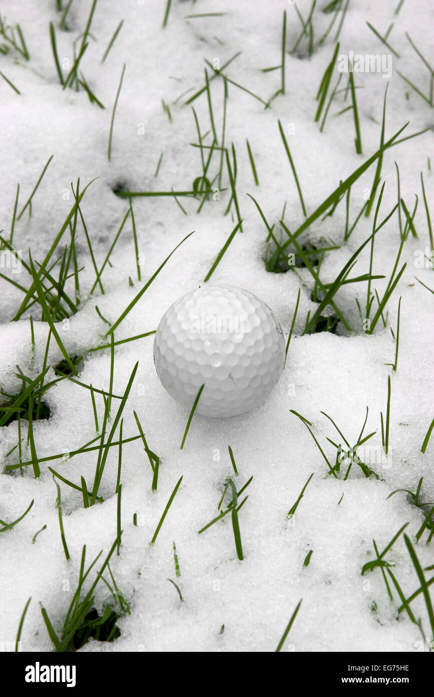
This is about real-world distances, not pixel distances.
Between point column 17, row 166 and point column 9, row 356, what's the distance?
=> roughly 0.085m
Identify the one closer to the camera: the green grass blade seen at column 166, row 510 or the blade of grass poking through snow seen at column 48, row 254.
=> the green grass blade
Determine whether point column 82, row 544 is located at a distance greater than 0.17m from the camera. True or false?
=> true
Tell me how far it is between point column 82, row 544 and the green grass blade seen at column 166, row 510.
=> roughly 0.028m
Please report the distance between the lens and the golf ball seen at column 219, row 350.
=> roughly 0.240m
